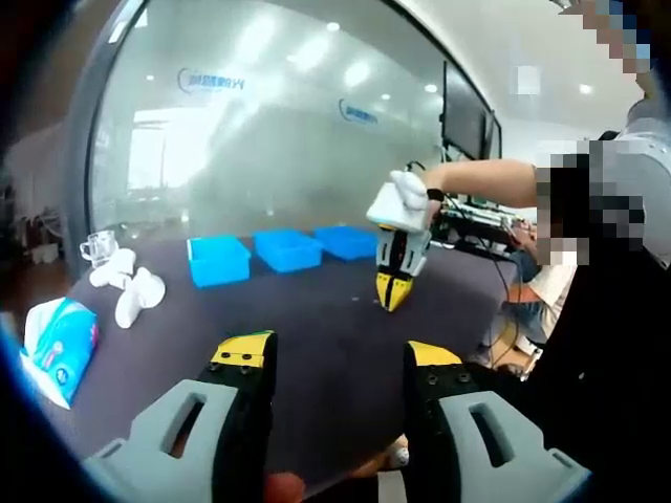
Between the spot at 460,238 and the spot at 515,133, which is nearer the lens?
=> the spot at 460,238
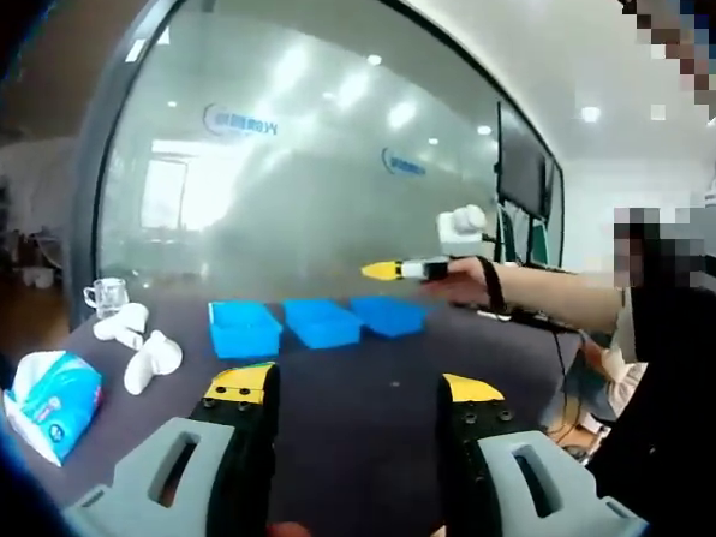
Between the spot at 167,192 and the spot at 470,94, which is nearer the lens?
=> the spot at 167,192
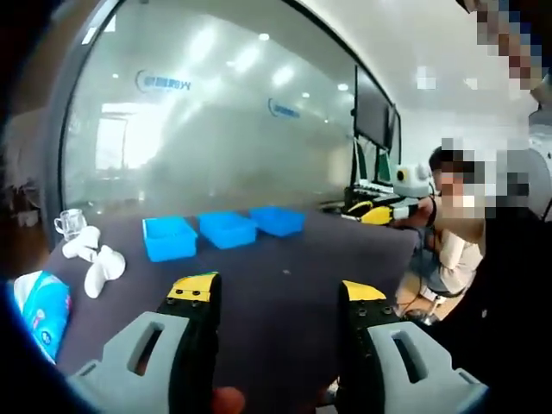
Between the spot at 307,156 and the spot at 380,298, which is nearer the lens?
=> the spot at 380,298
